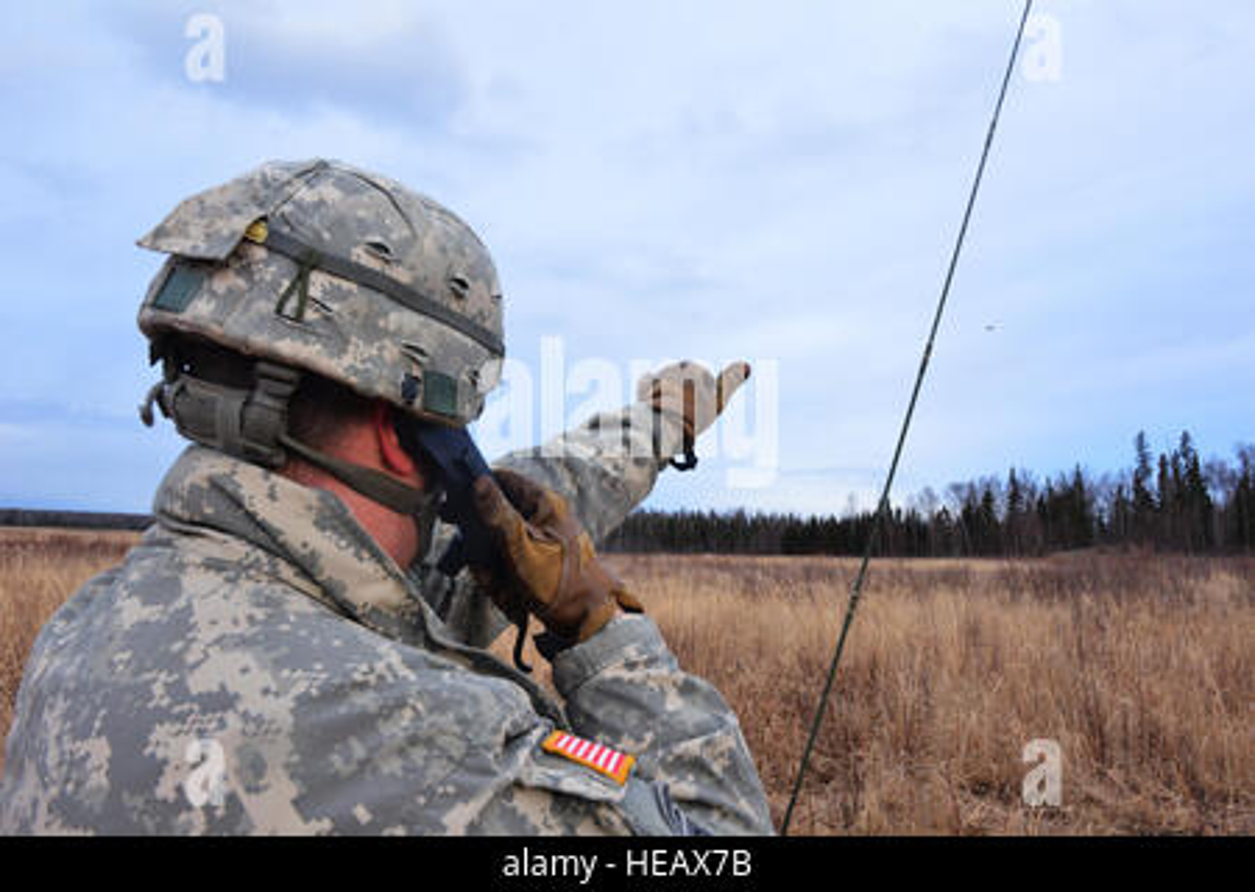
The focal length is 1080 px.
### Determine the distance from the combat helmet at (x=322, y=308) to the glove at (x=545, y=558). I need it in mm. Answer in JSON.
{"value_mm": 265}

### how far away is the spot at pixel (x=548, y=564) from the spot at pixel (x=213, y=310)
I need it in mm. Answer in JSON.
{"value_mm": 323}

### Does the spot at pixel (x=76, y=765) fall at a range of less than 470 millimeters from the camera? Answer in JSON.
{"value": false}

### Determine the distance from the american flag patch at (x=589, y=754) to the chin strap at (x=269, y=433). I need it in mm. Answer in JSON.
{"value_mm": 329}

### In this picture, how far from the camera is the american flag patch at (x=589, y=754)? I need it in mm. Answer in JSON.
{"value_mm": 732}

